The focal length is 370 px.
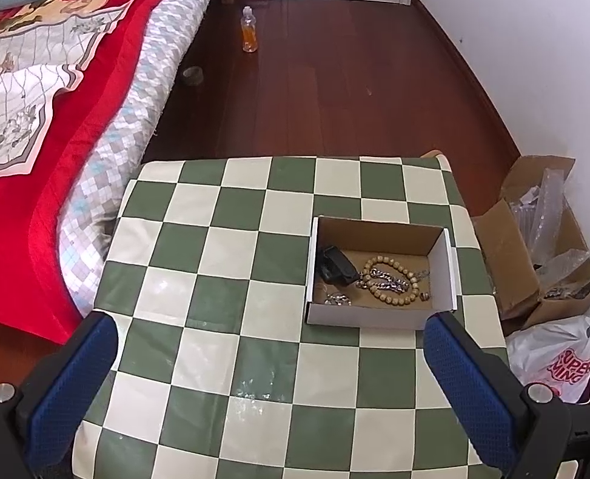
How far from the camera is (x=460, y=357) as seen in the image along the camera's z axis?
0.092 m

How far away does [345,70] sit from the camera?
1.526m

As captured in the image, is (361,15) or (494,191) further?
(361,15)

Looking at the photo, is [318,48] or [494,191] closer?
[494,191]

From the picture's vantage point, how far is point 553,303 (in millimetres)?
737

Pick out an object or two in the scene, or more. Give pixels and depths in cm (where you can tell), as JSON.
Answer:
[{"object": "silver chain", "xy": [384, 276]}, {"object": "small open cardboard box", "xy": [381, 316], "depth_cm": 42.5}, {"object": "bottle", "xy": [249, 31], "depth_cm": 152.0}, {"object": "white plastic bag", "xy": [563, 358], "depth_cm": 66.3}, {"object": "red quilt", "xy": [8, 222], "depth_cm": 46.8}]

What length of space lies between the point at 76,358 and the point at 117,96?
75.4 centimetres

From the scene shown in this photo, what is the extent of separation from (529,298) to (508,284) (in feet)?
0.246

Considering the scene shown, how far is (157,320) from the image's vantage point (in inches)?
18.19

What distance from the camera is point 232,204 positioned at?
56.7 centimetres

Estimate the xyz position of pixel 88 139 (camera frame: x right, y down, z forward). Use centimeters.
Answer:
(-37.8, -17.9, 59.2)

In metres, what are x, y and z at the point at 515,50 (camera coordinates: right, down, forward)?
(0.839, -0.674, 1.077)

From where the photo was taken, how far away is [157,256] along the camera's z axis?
51.4 centimetres

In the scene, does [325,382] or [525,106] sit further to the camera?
[525,106]

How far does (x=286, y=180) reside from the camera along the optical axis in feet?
1.952

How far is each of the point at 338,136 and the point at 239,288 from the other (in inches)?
36.71

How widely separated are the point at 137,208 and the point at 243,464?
1.350 feet

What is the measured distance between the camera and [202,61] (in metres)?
1.552
